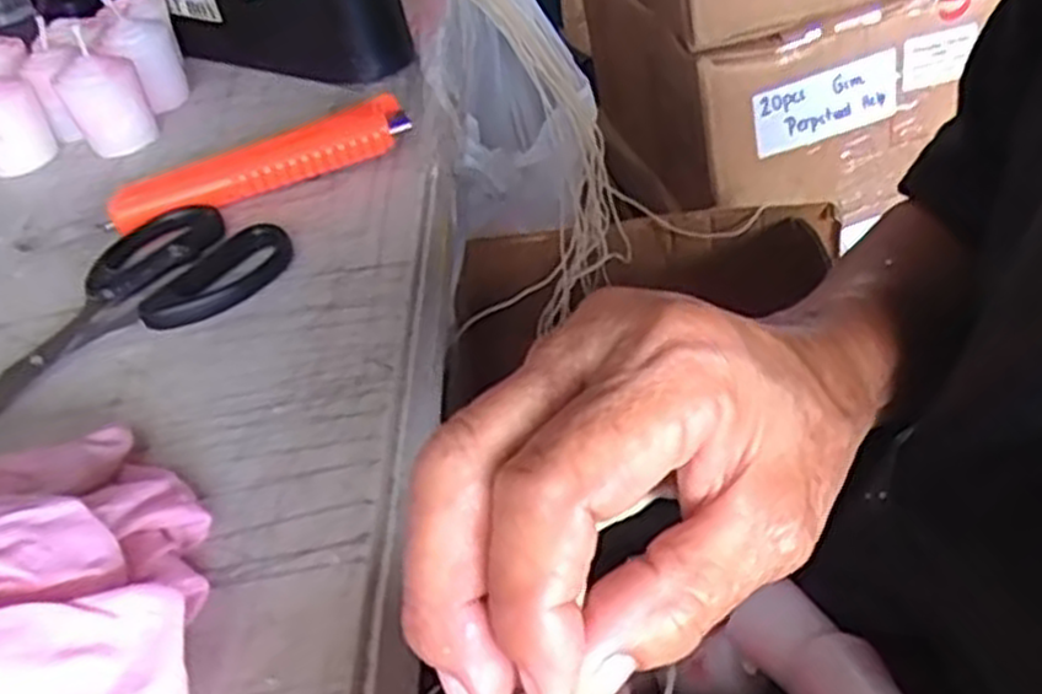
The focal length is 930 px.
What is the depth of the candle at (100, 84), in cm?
48.1
